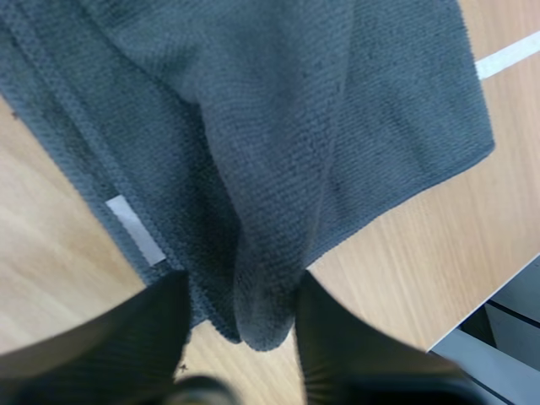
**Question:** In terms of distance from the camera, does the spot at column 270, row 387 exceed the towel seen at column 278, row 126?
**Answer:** yes

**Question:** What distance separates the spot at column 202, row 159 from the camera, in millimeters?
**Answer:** 130 mm

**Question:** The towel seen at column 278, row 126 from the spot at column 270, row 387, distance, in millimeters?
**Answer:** 137 mm

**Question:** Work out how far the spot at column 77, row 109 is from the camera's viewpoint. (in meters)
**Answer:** 0.113 m

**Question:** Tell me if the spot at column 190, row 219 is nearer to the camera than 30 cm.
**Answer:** yes

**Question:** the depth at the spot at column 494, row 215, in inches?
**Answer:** 8.6 in

